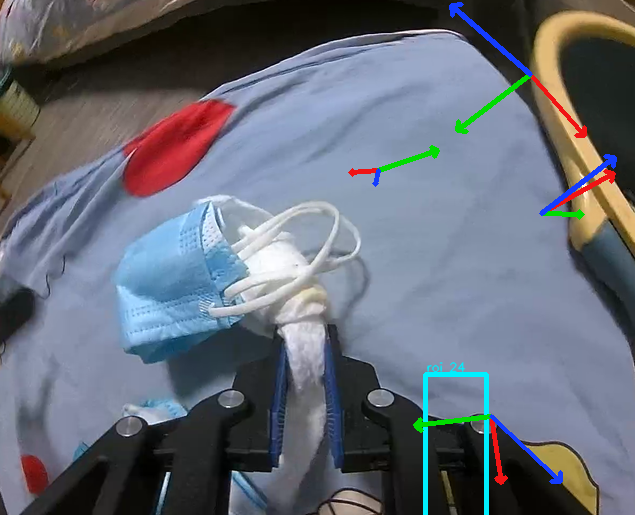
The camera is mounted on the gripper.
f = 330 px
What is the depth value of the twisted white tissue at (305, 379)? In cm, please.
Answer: Estimated at 11.0 centimeters.
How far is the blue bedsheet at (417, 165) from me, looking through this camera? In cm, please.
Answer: Somewhere near 15.6 centimeters.
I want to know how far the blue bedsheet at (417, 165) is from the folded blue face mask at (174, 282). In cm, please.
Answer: Looks like 12.5 centimeters.
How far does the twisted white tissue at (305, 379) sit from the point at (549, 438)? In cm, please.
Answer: ~11.1 centimeters
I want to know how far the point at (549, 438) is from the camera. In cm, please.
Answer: Roughly 9.8 centimeters.
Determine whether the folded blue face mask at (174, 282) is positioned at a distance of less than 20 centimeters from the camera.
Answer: yep
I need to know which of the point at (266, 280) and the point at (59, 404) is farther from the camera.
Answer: The point at (59, 404) is the farther one.
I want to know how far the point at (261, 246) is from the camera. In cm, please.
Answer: About 11.8 centimeters from the camera.
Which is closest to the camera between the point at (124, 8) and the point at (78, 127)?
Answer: Closer: the point at (124, 8)
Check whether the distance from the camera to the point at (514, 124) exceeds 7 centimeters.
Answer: yep
